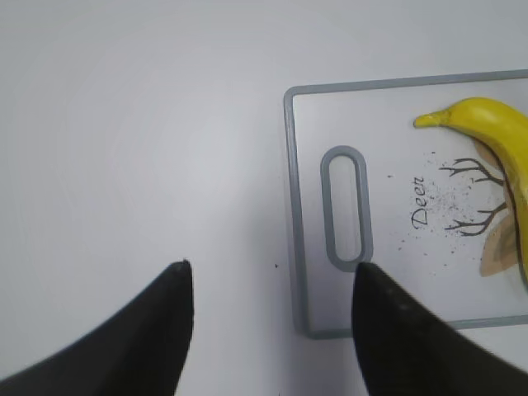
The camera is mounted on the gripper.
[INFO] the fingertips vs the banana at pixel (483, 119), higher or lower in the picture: lower
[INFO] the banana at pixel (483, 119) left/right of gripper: right
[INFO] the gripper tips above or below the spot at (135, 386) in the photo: above
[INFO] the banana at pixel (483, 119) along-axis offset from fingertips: 23 cm
